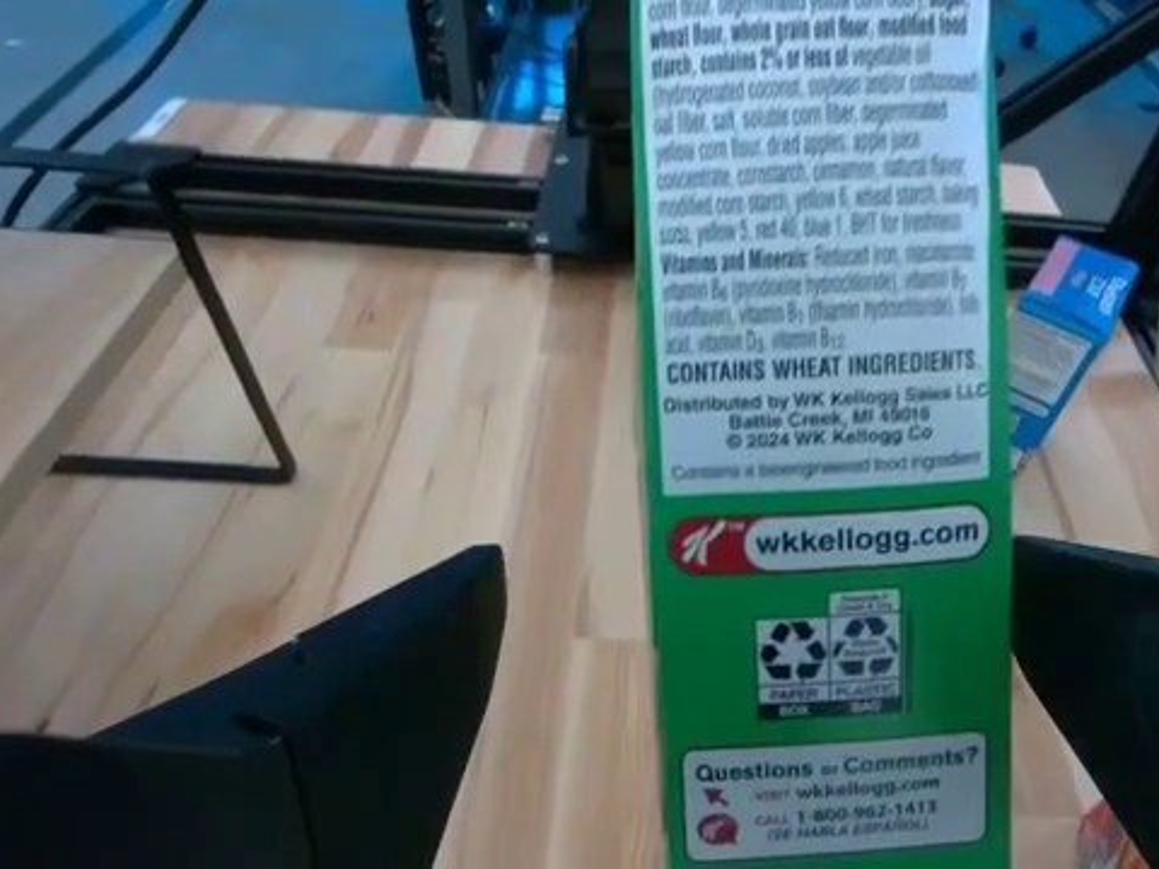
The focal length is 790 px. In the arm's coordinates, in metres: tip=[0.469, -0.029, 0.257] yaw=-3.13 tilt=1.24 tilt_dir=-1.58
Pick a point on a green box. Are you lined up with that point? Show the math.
Green box: pixel (817, 109)
Where the gripper would land if lowered straight down: (748, 581)
Gap right in the picture ≈ 0.001 m
Gap up in the picture ≈ 0.017 m
Picture right, in the arm's axes = (cos(yaw), sin(yaw)) = (cos(-3.13), sin(-3.13)) = (-1.000, -0.012)
Picture up, in the arm's axes = (-sin(yaw), cos(yaw)) = (0.012, -1.000)
Move = gap right * picture right + gap up * picture up = 0.001 * (-1.000, -0.012) + 0.017 * (0.012, -1.000) = (-0.001, -0.017) m
Target = tip + move = (0.469, -0.029) + (-0.001, -0.017) = (0.468, -0.046) m
Length of the move = sqrt((-0.001)^2 + (-0.017)^2) = 0.017 m
Lined up (within 0.02 m)? 0.017 < 0.02, so yes
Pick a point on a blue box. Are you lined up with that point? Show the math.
Blue box: pixel (1080, 288)
Where the gripper would land if lowered straight down: (748, 581)
Gap right in the picture ≈ 0.190 m
Gap up in the picture ≈ 0.268 m
Picture right, in the arm's axes = (cos(yaw), sin(yaw)) = (cos(-3.13), sin(-3.13)) = (-1.000, -0.012)
Picture up, in the arm's axes = (-sin(yaw), cos(yaw)) = (0.012, -1.000)
Move = gap right * picture right + gap up * picture up = 0.190 * (-1.000, -0.012) + 0.268 * (0.012, -1.000) = (-0.187, -0.270) m
Target = tip + move = (0.469, -0.029) + (-0.187, -0.270) = (0.282, -0.299) m
Length of the move = sqrt((-0.187)^2 + (-0.270)^2) = 0.328 m
Lined up (within 0.02 m)? 0.328 >= 0.02, so no
